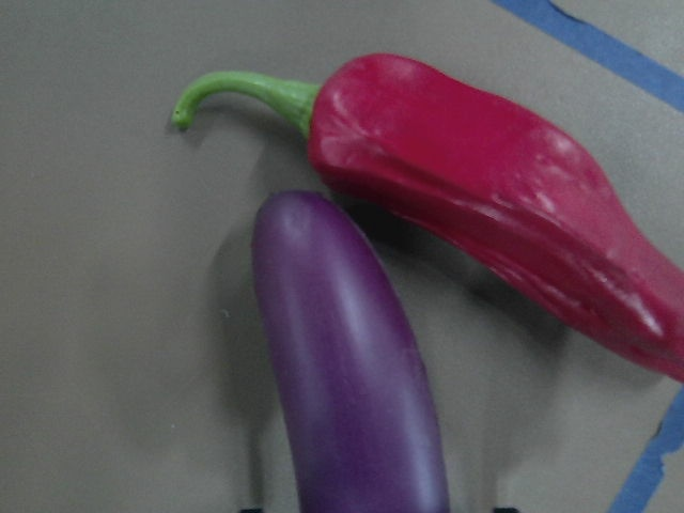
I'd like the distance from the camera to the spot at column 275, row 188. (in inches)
6.4 in
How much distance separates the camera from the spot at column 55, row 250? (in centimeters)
16.5 cm
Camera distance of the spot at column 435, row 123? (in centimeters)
12.9 cm
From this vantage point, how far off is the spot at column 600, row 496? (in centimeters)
15.9 cm
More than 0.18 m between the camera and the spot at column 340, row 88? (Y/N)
N
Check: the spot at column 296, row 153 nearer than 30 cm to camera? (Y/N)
Y
